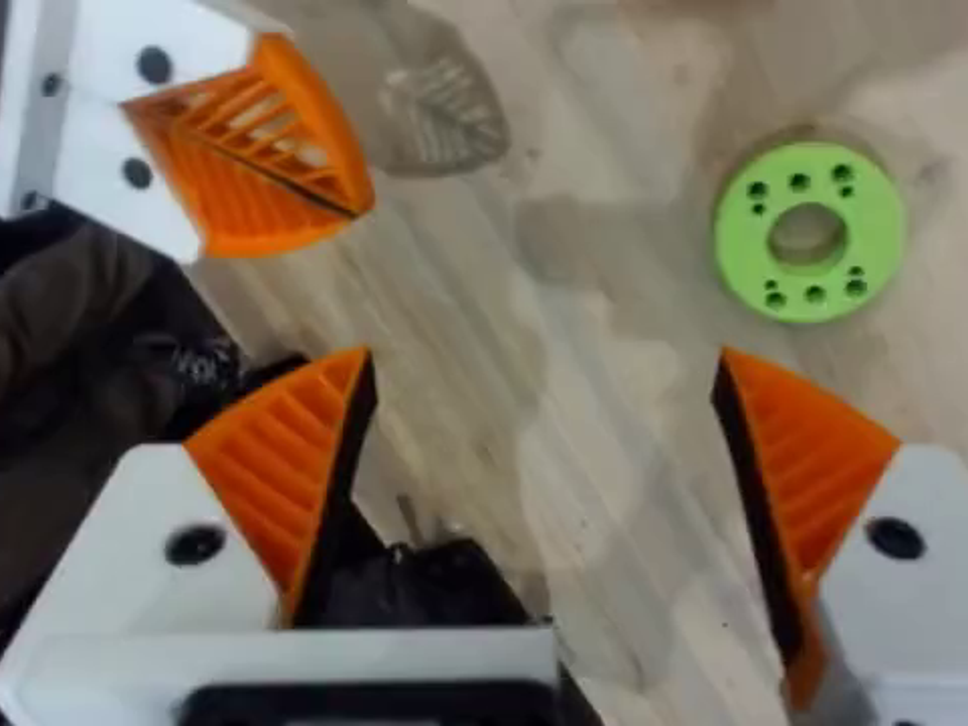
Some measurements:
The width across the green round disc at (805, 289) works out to 8.6 cm.
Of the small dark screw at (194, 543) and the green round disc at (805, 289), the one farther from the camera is the green round disc.
